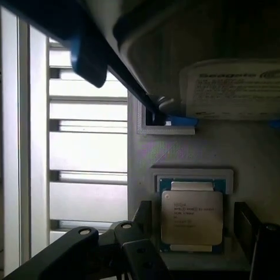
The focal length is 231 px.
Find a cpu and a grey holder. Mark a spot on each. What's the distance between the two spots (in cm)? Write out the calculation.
Cpu: pixel (192, 217), depth ≈ 15.5 cm
Grey holder: pixel (192, 175), depth ≈ 15.9 cm
Gap across the image ≈ 2.8 cm
Depth gap = 15.9 − 15.5 = 0.4 cm
Straight-line distance = √(gap across the image² + depth gap²) = √(2.8² + 0.4²) = 2.8 cm
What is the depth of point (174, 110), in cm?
11.1
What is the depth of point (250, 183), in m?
0.17
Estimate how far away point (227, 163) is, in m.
0.17
